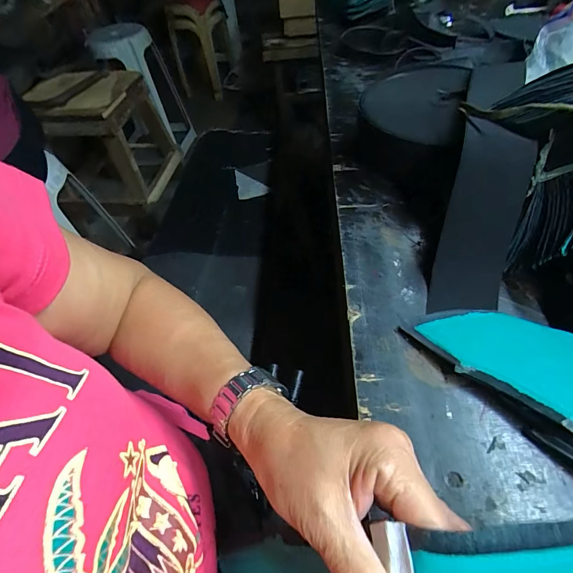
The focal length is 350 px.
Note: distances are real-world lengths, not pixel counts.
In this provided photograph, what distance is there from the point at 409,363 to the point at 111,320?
0.843 ft

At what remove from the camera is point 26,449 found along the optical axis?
0.149m

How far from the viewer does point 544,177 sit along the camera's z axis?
1.131 ft

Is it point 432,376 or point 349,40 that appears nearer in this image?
point 432,376

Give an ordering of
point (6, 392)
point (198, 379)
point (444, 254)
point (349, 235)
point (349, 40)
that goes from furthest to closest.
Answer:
point (349, 40) → point (349, 235) → point (444, 254) → point (198, 379) → point (6, 392)

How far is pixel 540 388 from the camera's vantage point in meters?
0.277

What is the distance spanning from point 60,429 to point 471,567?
0.613 ft

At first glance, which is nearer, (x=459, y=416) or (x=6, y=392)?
(x=6, y=392)

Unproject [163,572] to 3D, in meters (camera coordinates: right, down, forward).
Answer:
(-0.066, 0.152, 0.187)

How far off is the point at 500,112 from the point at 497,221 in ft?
0.343

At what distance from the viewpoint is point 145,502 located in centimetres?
20.5

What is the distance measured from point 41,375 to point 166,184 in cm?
151.3

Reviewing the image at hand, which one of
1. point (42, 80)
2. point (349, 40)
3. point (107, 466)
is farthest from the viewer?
point (42, 80)

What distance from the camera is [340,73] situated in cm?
69.4

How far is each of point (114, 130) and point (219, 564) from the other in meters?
1.445

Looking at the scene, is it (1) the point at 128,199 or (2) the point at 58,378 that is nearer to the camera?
(2) the point at 58,378

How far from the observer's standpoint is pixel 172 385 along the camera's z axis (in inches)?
10.26

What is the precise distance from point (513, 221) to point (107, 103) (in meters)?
1.405

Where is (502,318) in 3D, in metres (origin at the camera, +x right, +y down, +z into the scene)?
(0.203, 0.031, 0.331)

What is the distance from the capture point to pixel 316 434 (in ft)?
0.604

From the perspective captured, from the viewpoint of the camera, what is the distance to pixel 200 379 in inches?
9.62

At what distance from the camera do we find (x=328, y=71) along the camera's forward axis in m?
0.694

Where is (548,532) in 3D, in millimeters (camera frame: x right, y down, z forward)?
(109, 102, 146)
